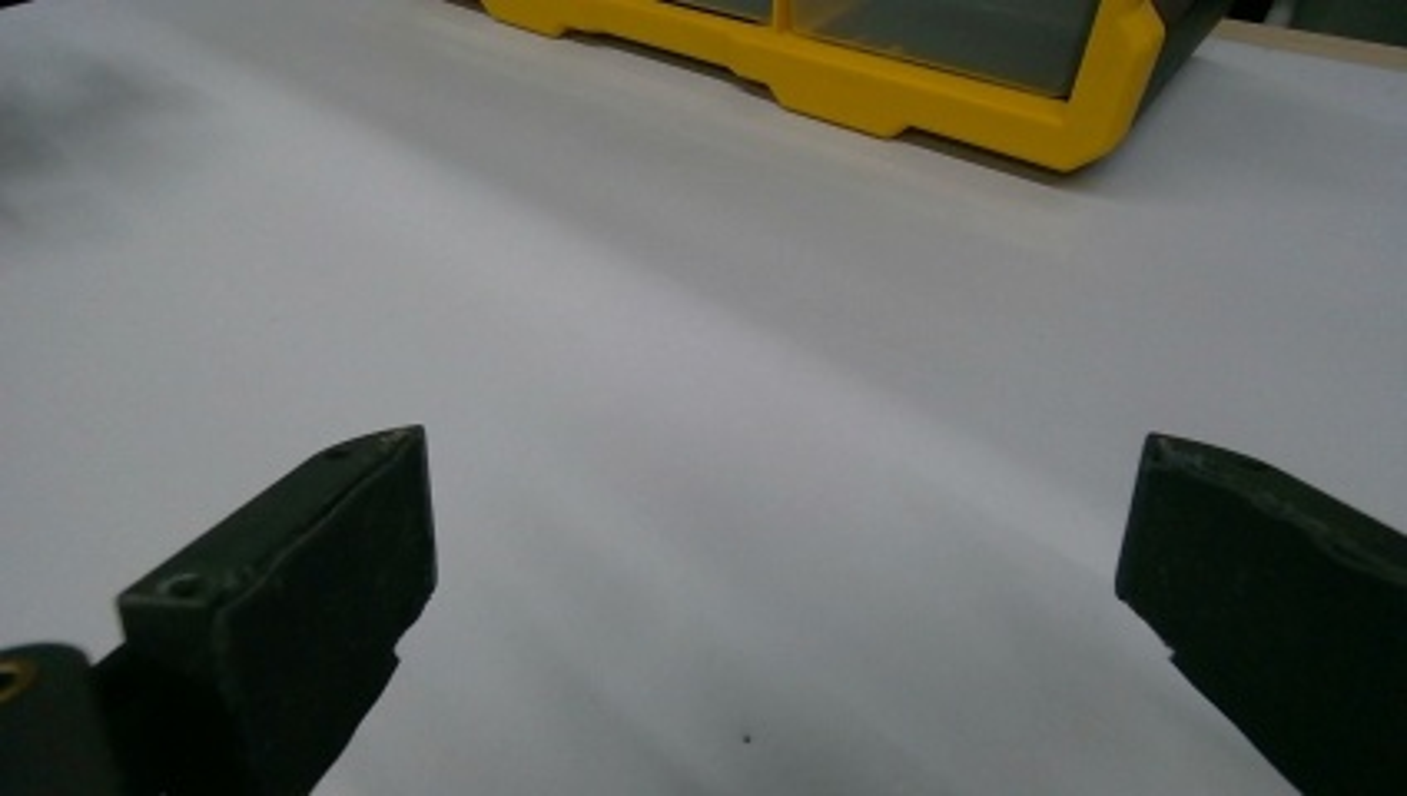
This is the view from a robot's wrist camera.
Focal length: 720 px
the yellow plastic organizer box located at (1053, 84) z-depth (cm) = 24
